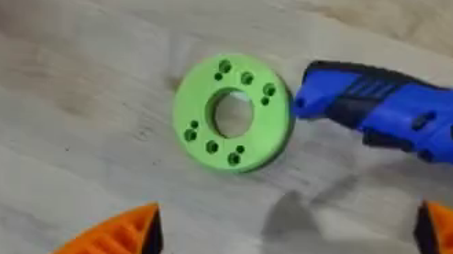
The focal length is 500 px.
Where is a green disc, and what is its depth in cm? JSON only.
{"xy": [226, 74], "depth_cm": 37.3}
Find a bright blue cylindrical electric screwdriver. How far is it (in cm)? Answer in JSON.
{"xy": [416, 117], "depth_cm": 33.2}
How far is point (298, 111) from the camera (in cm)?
35.5
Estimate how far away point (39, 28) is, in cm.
41.9
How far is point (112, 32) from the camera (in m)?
0.409
